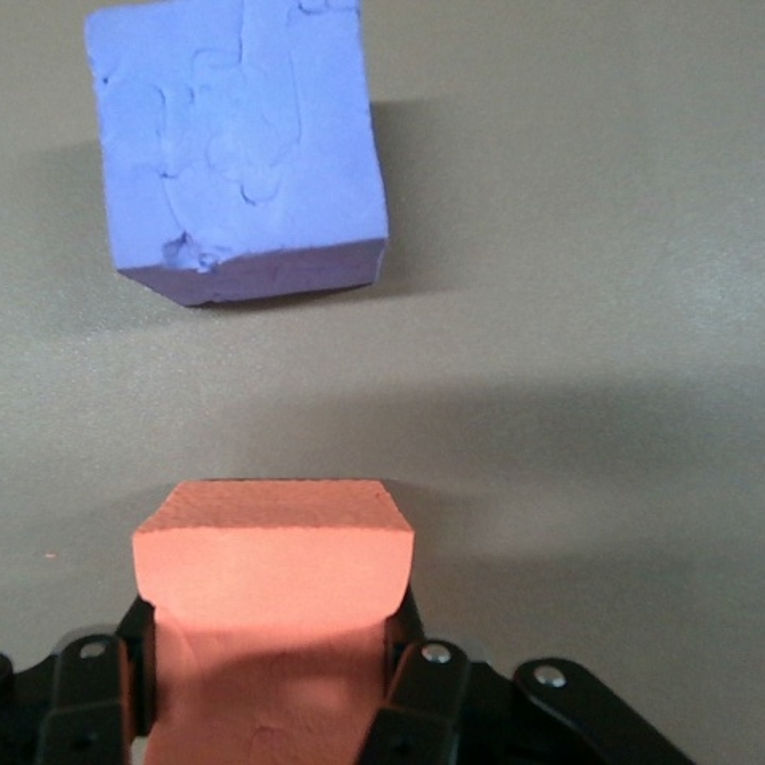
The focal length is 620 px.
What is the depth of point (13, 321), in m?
0.196
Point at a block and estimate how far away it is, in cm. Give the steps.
Position in the image: (244, 192)
Edges: (103, 162), (369, 130)
Size in the image = √((369 - 103)² + (162 - 130)²) = 268 px
True size ≈ 5.8 cm
Distance from the camera = focal length · true size / size in the image = 620 · 5.8 / 268 = 13.4 cm
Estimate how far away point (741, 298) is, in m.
0.187
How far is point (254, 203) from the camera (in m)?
0.134
